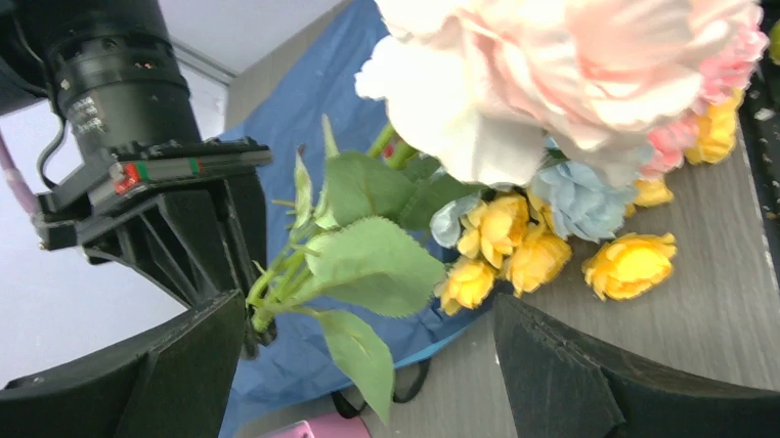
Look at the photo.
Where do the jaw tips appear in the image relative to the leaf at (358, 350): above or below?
In the image, the jaw tips are above the leaf at (358, 350).
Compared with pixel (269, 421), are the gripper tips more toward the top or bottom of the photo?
The gripper tips are closer to the top edge than pixel (269, 421).
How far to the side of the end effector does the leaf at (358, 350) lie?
Measured left/right from the fingertips, the leaf at (358, 350) sits 3 mm left.
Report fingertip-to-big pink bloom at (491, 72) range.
From the fingertips, the distance to the big pink bloom at (491, 72) comes to 91 mm.
